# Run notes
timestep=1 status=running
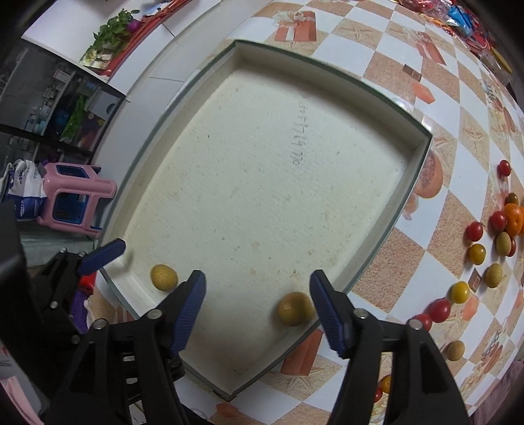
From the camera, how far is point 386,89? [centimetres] The depth of point 386,89 is 14.1cm.
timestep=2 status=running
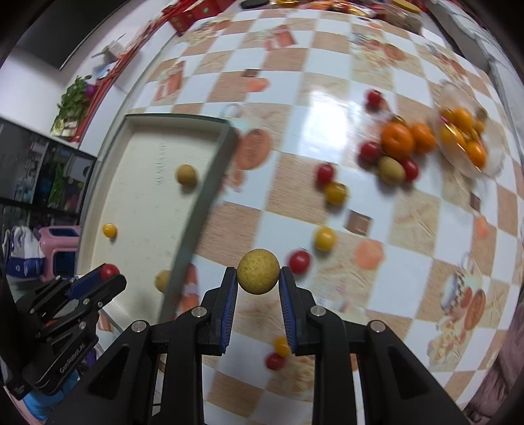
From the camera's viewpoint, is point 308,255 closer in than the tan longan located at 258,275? No
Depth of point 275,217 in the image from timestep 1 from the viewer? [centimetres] The range from the camera to point 275,217 in the image from timestep 1 is 15.9cm.
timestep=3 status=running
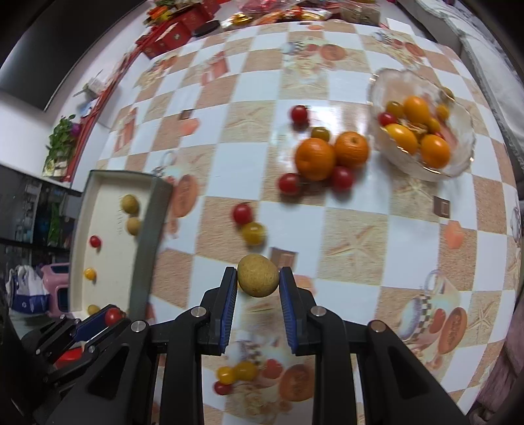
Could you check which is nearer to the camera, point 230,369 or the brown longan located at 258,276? Comparing how far point 230,369 and the brown longan located at 258,276 are from the camera, the nearer is the brown longan located at 258,276.
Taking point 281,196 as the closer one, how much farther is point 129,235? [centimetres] Along the optical axis, point 129,235 is offset behind point 281,196 by 4.9cm.
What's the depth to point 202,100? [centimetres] Point 202,100 is at a depth of 24.9cm.
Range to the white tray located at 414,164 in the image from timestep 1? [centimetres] The white tray located at 414,164 in the image from timestep 1 is at a depth of 12.1cm.
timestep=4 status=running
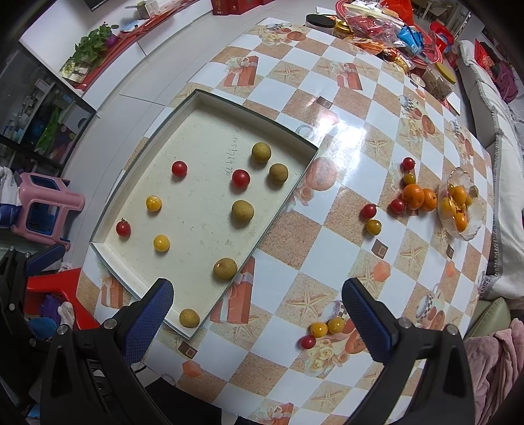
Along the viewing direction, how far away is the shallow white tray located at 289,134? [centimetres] The camera sees the shallow white tray located at 289,134 at a depth of 24.0cm.
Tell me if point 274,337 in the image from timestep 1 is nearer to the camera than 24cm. Yes
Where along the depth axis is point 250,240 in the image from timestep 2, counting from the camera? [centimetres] Point 250,240 in the image from timestep 2 appears at a camera distance of 19.9cm.
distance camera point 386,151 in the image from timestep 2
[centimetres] Point 386,151 in the image from timestep 2 sits 15.5cm from the camera.
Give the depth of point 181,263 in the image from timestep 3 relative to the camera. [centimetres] Relative to the camera, point 181,263 in the image from timestep 3 sits at a depth of 21.1cm.
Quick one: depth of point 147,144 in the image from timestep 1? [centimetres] The estimated depth of point 147,144 in the image from timestep 1 from the camera is 16.0cm.
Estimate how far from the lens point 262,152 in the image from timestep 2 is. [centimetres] From where the picture was taken, point 262,152 in the image from timestep 2 is about 20.7cm away.
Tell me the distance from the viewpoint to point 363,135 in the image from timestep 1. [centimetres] From where the picture was taken, point 363,135 in the image from timestep 1 is about 14.4cm away.
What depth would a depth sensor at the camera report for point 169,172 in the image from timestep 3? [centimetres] The camera is separated from point 169,172 in the image from timestep 3 by 24.0cm.
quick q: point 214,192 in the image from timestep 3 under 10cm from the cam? No
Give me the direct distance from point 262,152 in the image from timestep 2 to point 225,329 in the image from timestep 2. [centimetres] Point 262,152 in the image from timestep 2 and point 225,329 in the image from timestep 2 sit about 18.2cm from each other.
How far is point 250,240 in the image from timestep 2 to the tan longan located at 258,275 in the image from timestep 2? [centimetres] In the real scene, point 250,240 in the image from timestep 2 and the tan longan located at 258,275 in the image from timestep 2 are separated by 9.2cm, point to point.
